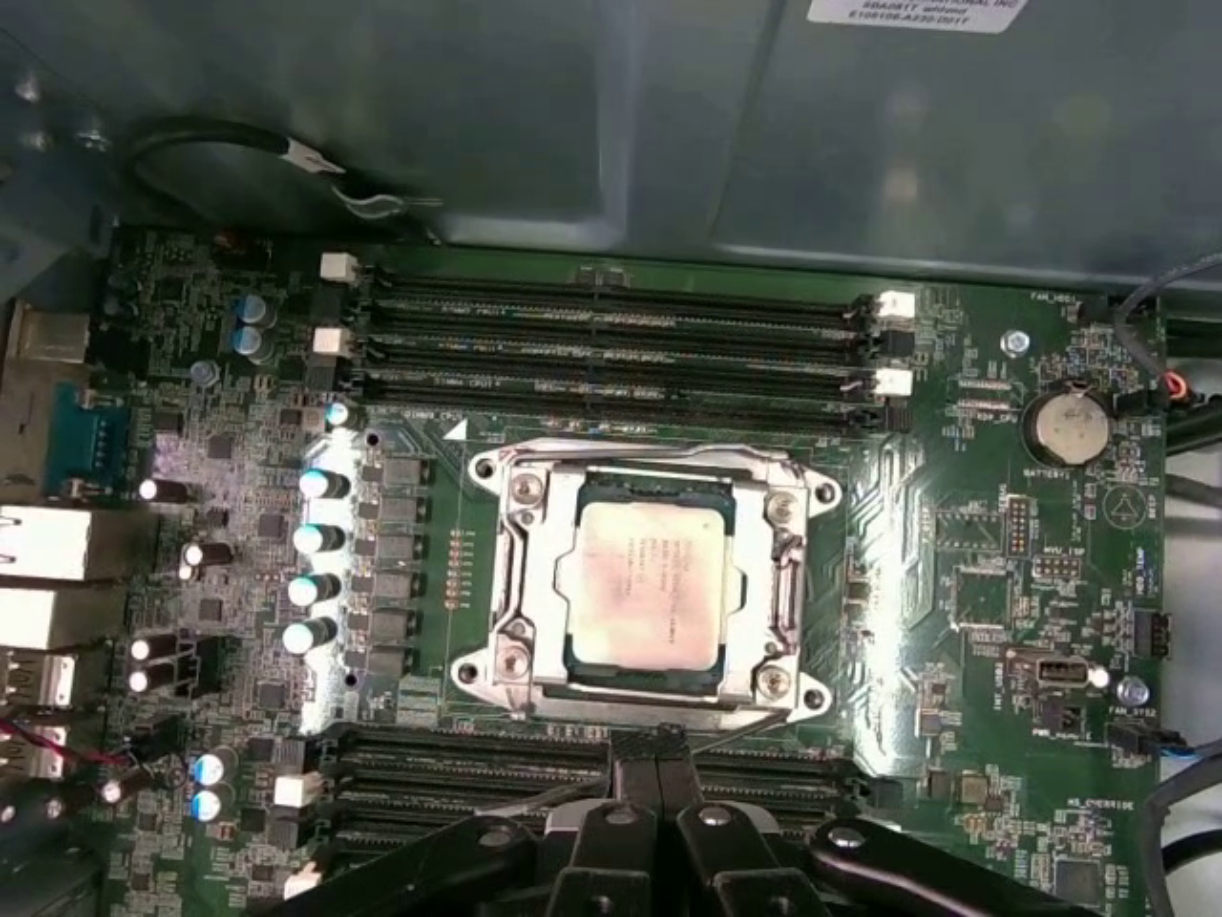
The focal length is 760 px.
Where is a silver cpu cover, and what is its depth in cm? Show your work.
Pixel: (608, 587)
Endpoints: (496, 576), (803, 591)
Span in pixels = √((803 - 496)² + (591 - 576)²) = 307 px
Real span ≈ 8.2 cm
Depth = focal length × real span / span in pixels = 760 × 8.2 / 307 = 20.3 cm
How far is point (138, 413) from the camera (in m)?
0.212
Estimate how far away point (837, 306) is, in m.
0.210
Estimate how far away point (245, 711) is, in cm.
20.5
